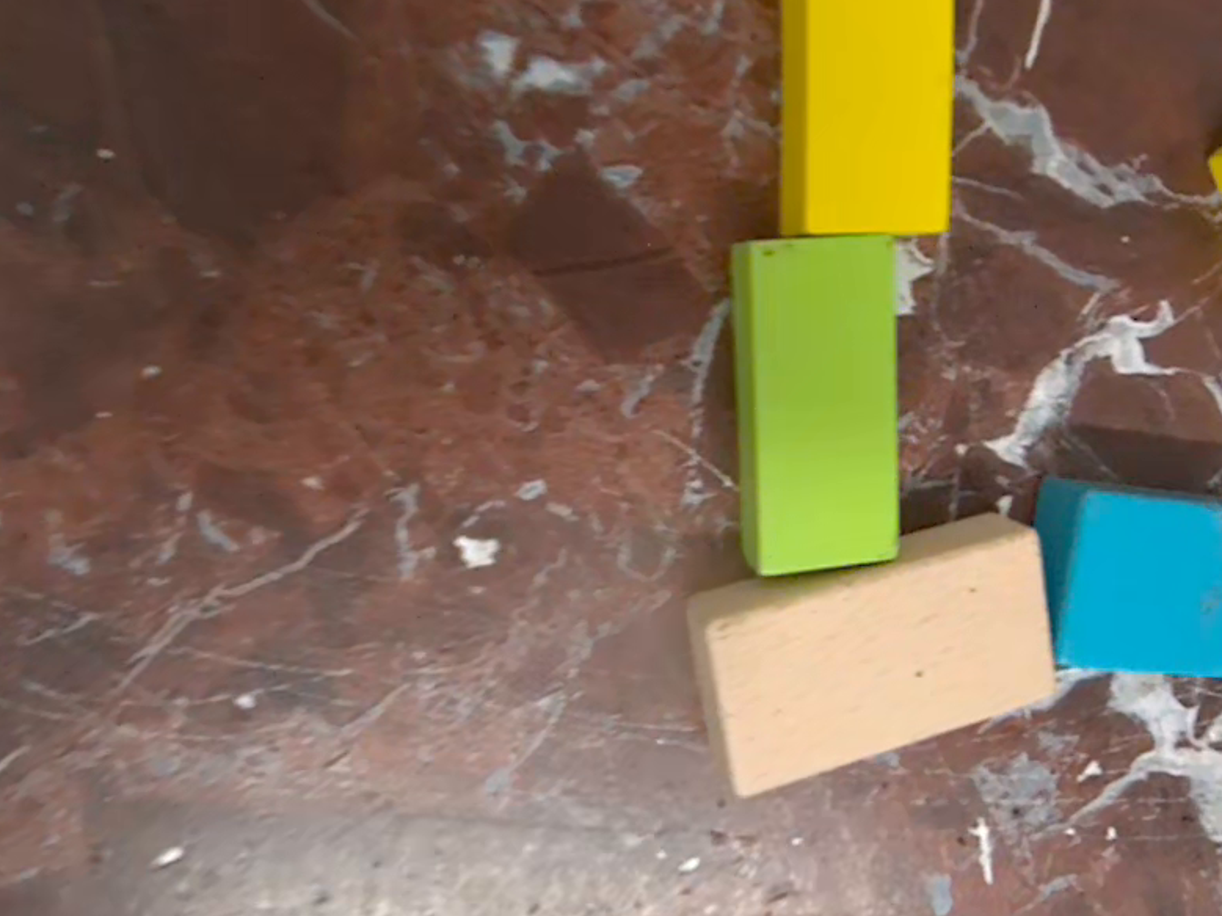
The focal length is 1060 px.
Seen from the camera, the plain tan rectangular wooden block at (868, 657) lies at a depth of 7 inches.
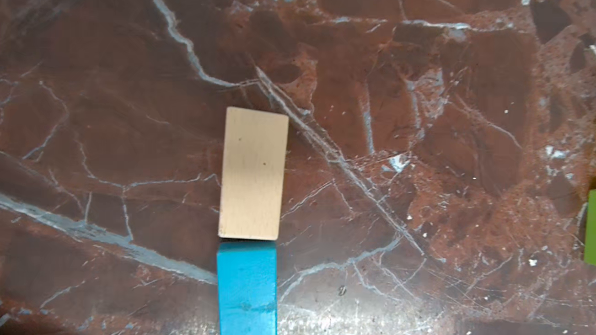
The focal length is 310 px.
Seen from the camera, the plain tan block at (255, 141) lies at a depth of 6 inches.
